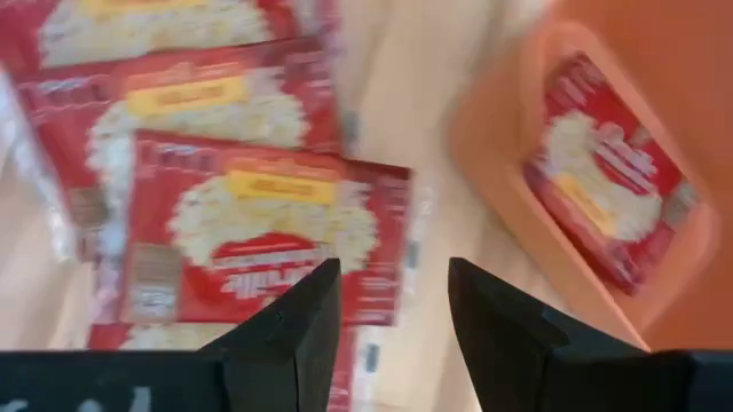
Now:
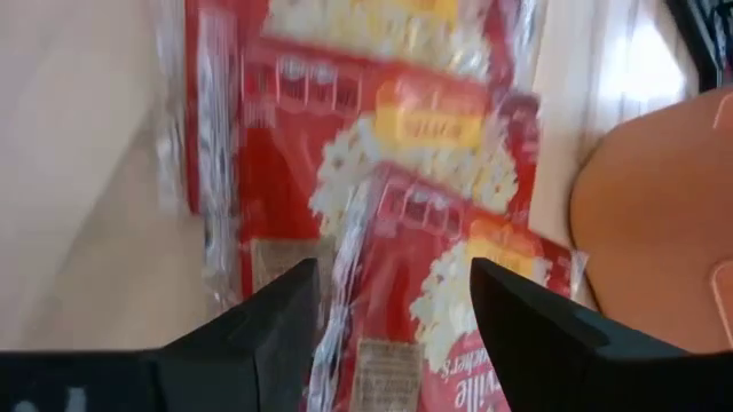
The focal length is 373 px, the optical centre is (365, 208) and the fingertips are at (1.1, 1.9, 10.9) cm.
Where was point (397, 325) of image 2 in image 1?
[158, 234]
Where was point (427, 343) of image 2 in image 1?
[185, 246]
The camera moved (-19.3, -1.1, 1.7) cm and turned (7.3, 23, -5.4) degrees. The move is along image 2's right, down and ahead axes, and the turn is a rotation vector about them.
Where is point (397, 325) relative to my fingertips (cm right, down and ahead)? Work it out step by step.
Match in image 1: (158, 234)
Lens distortion: small
Without the rotation = (158, 234) rotated by (-7.3, -23, 5.4) degrees = (-126, 267)
Parallax in x = -126 - 397 = -523 px
Pixels from centre = -126 - 365 = -491 px
Depth = (focal length * move right - pixels from centre * move ahead) / parallax = (373 * (-19.3) - (-491) * 1.7) / (-523) = (-7198.9 - (-834.7)) / (-523) = -6364.2 / (-523) = 12.2 cm
Right of the camera = (x - centre x) * depth / focal length = (397 - 365) * 12.2 / 373 = 1.0 cm
Down from the camera = (y - centre y) * depth / focal length = (325 - 208) * 12.2 / 373 = 3.8 cm
From the fingertips = (right, down, depth) - fingertips = (1.0, 3.8, 12.2) - (1.1, 1.9, 10.9) = (-0.1, 1.9, 1.3) cm
Between the fingers? no
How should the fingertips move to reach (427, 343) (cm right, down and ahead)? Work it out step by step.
Match in image 1: (185, 246)
Lens distortion: small
Without the rotation = (185, 246) rotated by (-7.3, -23, 5.4) degrees = (-76, 286)
Parallax in x = -76 - 427 = -503 px
Pixels from centre = -76 - 365 = -441 px
Depth = (focal length * move right - pixels from centre * move ahead) / parallax = (373 * (-19.3) - (-441) * 1.7) / (-503) = (-7198.9 - (-749.7)) / (-503) = -6449.2 / (-503) = 12.8 cm
Right of the camera = (x - centre x) * depth / focal length = (427 - 365) * 12.8 / 373 = 2.1 cm
Down from the camera = (y - centre y) * depth / focal length = (343 - 208) * 12.8 / 373 = 4.6 cm
From the fingertips = (right, down, depth) - fingertips = (2.1, 4.6, 12.8) - (1.1, 1.9, 10.9) = (1.0, 2.7, 1.9) cm
Between the fingers? no
